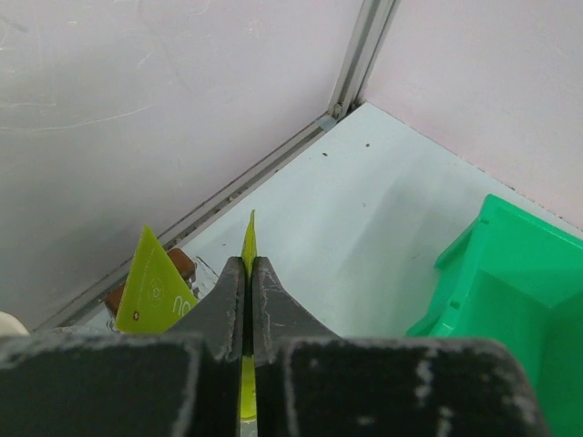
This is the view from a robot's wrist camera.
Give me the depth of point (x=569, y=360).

12.7 inches.

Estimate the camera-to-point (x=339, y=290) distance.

14.0 inches.

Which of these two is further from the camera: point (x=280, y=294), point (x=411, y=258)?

Point (x=411, y=258).

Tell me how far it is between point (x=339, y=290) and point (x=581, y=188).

12.1 inches.

